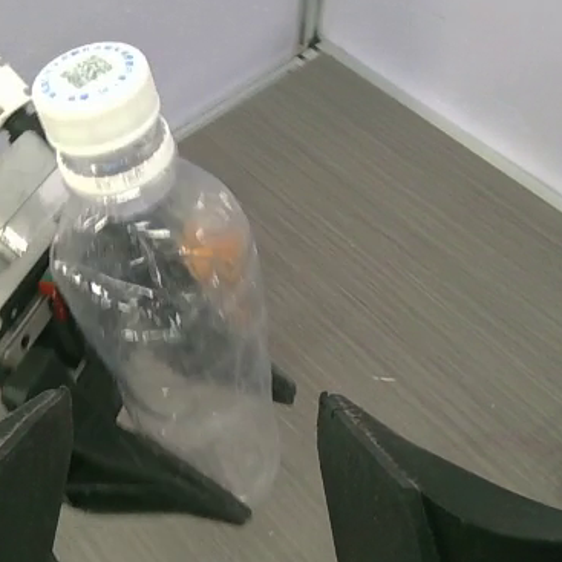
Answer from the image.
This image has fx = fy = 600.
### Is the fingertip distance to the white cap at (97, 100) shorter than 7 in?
yep

